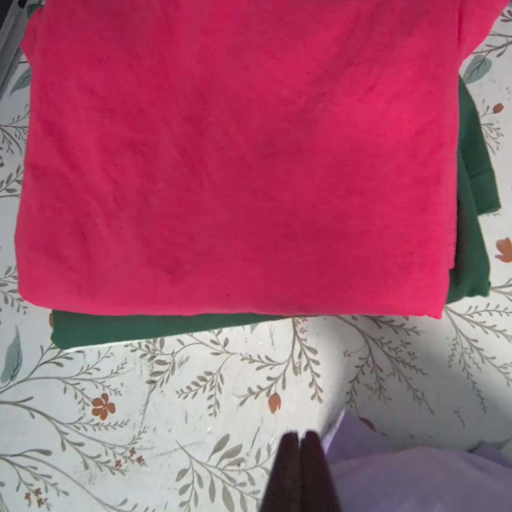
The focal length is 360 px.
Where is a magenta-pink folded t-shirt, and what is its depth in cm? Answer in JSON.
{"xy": [238, 135], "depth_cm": 18.9}
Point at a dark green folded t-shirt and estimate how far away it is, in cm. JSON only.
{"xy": [144, 328], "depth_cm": 20.1}
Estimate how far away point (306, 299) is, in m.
0.179
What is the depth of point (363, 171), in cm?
18.3
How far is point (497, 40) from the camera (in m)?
0.276
